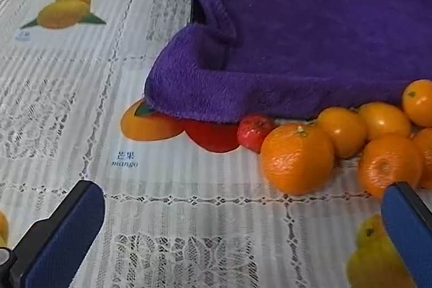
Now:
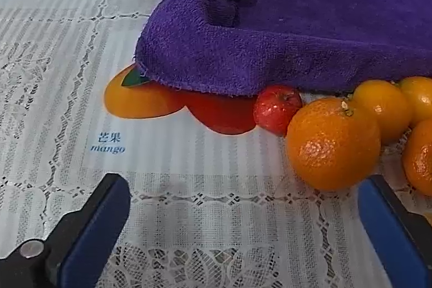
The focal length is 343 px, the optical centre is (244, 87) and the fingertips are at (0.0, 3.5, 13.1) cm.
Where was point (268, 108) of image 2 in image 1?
[247, 131]
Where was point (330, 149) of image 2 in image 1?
[289, 162]
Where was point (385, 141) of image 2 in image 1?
[343, 155]
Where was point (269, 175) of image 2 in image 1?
[248, 183]
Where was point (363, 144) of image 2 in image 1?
[316, 157]
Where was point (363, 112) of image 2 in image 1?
[317, 133]
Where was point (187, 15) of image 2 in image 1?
[184, 61]
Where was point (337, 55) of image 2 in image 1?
[301, 89]
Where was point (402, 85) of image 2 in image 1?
[360, 110]
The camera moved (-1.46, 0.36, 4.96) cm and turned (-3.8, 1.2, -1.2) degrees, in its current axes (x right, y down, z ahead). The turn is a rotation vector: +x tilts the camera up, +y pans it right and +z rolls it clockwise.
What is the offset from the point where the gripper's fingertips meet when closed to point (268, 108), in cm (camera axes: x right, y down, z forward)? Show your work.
Match in image 1: (247, 131)
Lens distortion: small
With the camera's turn undone = (247, 131) rotated by (3.8, -1.2, 1.2) degrees = (239, 108)
Disparity in x = 239 − 268 = -29 px
Pixels from centre = 239 − 244 = -5 px
Depth = (focal length × move right − pixels from centre × move ahead) ÷ disparity = (343 × (-1.46) − (-5) × 4.96) ÷ (-29) = (-500.78 − (-24.8)) ÷ (-29) = -475.98 ÷ (-29) = 16.4 cm
Right of the camera = (x − centre x) × depth ÷ focal length = (268 − 244) × 16.4 ÷ 343 = 1.1 cm
Down from the camera = (y − centre y) × depth ÷ focal length = (108 − 87) × 16.4 ÷ 343 = 1.0 cm
Offset = (right, down, depth) − fingertips = (1.1, 1.0, 16.4) − (0.0, 3.5, 13.1) = (1.1, -2.5, 3.3) cm
If I closed now, would that point be between the fingertips? no
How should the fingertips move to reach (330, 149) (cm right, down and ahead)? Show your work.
Match in image 1: (289, 162)
Lens distortion: small
With the camera's turn undone = (289, 162) rotated by (3.8, -1.2, 1.2) degrees = (280, 139)
Disparity in x = 280 − 330 = -50 px
Pixels from centre = 280 − 244 = 36 px
Depth = (focal length × move right − pixels from centre × move ahead) ÷ disparity = (343 × (-1.46) − 36 × 4.96) ÷ (-50) = (-500.78 − 178.56) ÷ (-50) = -679.34 ÷ (-50) = 13.6 cm
Right of the camera ≈ 3.5 cm
Down from the camera ≈ 2.6 cm
Offset = (right, down, depth) − fingertips = (3.5, 2.6, 13.6) − (0.0, 3.5, 13.1) = (3.5, -0.9, 0.5) cm
If I closed now, would that point be between the fingertips? maybe
